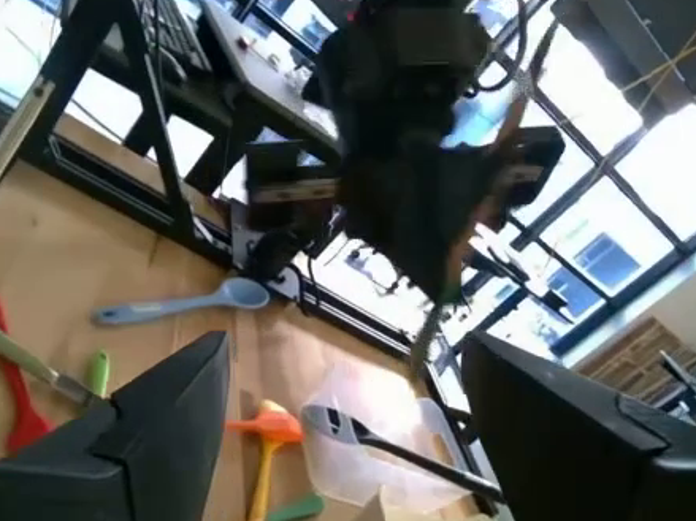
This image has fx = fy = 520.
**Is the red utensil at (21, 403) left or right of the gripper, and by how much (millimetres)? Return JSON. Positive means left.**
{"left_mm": 231}

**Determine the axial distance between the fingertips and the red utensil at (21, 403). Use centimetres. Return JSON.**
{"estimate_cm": 23.3}

